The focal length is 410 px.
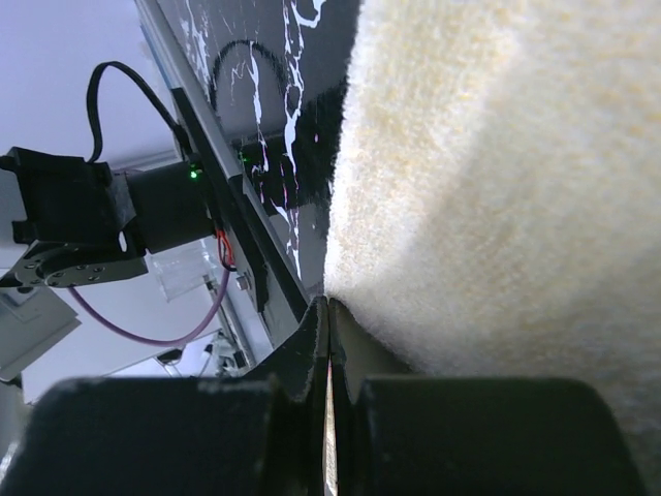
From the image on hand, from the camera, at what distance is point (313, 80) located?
110 millimetres

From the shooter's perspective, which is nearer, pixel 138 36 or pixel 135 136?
pixel 138 36

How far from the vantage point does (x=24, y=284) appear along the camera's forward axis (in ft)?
0.88

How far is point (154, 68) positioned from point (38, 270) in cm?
32.2

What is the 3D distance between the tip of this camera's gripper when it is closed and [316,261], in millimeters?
22

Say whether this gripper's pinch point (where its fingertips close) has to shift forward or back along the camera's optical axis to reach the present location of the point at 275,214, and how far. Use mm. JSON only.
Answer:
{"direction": "forward", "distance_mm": 52}

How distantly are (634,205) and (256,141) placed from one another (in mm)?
162

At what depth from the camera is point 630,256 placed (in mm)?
49

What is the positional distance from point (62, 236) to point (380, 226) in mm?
230

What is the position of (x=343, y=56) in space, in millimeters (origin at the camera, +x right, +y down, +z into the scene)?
(2, -45, 92)

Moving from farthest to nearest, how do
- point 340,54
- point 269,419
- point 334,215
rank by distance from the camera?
point 334,215 > point 340,54 > point 269,419

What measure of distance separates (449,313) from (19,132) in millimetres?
647

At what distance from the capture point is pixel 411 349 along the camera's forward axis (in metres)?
0.11

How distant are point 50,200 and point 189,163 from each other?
0.09 meters

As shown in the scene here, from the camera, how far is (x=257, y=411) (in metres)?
0.03

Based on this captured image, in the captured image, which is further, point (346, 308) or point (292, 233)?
point (292, 233)

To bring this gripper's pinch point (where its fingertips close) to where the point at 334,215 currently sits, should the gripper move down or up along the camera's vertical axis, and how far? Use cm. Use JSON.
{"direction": "up", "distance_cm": 3.0}

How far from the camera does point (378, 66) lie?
0.08 metres

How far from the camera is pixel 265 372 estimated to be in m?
0.08

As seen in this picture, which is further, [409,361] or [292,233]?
[292,233]

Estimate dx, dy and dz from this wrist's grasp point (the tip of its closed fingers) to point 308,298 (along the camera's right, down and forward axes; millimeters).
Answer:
(-11, 3, 53)

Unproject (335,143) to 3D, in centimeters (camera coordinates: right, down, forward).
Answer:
(0.0, -3.0, 11.2)

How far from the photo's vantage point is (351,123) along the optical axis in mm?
94

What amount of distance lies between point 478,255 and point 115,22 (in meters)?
0.56

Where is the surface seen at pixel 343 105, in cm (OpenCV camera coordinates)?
(0.2, -3.6, 9.8)

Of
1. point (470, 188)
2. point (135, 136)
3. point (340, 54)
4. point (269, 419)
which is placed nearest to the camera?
point (269, 419)

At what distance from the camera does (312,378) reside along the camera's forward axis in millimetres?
75
